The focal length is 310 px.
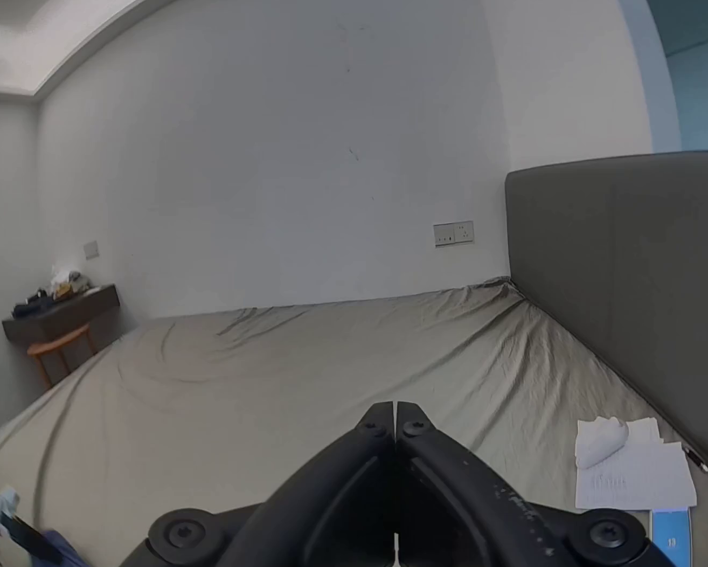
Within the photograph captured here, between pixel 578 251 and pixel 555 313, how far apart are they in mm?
265

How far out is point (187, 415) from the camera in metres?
0.705

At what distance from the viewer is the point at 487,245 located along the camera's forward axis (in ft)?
4.164

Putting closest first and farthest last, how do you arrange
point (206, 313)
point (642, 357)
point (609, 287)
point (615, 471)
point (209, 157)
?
point (615, 471) < point (642, 357) < point (609, 287) < point (209, 157) < point (206, 313)

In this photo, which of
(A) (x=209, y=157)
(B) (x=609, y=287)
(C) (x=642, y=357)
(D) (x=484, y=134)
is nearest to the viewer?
(C) (x=642, y=357)

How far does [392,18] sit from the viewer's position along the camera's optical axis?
3.381ft

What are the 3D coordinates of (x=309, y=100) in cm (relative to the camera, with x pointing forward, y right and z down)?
(119.4, -22.1, -80.0)

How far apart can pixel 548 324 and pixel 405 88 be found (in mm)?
1102

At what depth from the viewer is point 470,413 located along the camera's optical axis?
574 millimetres

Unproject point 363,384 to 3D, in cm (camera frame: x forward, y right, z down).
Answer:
(76.0, 2.1, 25.7)

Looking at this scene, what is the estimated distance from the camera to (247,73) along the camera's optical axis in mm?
1185

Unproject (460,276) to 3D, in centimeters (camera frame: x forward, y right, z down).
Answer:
(132.5, 48.2, -2.9)

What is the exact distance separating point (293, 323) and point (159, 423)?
2.200 feet

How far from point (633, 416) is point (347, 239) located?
3.959 feet

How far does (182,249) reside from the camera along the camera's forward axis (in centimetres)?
146.4

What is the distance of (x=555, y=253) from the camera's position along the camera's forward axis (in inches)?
30.95

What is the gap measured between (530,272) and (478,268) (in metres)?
0.308

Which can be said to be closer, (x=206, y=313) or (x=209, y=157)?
(x=209, y=157)

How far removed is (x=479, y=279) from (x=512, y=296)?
0.218 m

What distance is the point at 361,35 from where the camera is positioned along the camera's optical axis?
1.076 m

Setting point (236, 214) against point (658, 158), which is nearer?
point (658, 158)

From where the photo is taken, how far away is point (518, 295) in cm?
112.4

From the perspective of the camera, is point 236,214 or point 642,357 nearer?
point 642,357
